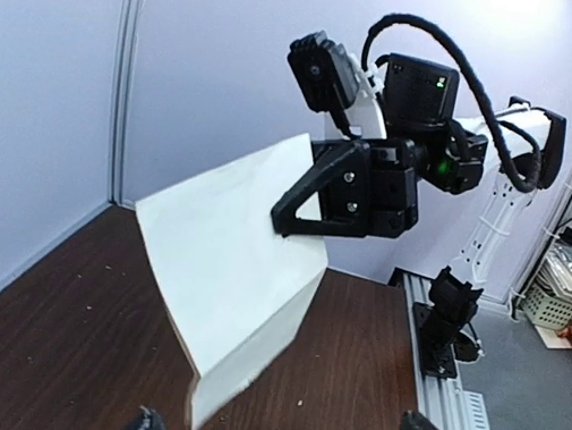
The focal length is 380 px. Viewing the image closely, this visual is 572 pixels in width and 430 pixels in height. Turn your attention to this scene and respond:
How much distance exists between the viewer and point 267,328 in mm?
227

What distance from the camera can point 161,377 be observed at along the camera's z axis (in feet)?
1.531

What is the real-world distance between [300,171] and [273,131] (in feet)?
1.838

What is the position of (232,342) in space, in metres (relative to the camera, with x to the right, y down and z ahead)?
(-0.029, 0.068, 0.196)

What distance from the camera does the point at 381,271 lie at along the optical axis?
0.866 metres

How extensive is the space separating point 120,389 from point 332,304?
1.346 ft

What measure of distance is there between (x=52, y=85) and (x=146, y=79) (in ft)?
0.804

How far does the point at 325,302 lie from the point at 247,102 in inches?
16.85

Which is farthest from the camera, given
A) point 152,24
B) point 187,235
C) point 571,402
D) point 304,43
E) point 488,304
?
point 488,304

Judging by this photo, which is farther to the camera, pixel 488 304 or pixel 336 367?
pixel 488 304

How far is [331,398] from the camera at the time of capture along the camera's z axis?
19.69 inches

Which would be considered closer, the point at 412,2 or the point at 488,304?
the point at 412,2

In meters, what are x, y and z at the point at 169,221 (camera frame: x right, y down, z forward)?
(-0.052, 0.003, 0.165)

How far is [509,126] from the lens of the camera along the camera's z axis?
399 millimetres

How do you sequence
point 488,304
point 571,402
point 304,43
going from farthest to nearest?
1. point 488,304
2. point 571,402
3. point 304,43

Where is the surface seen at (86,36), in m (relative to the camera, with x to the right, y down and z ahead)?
(-0.383, -0.351, 0.620)

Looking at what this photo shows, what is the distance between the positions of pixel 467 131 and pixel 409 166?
0.175 metres

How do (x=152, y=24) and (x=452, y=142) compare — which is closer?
(x=452, y=142)

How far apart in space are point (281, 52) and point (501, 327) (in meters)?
0.748

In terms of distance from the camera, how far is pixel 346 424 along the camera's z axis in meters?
0.462

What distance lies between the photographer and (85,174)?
2.492ft

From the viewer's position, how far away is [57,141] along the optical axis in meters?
0.631

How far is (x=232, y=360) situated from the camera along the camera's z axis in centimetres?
20.4
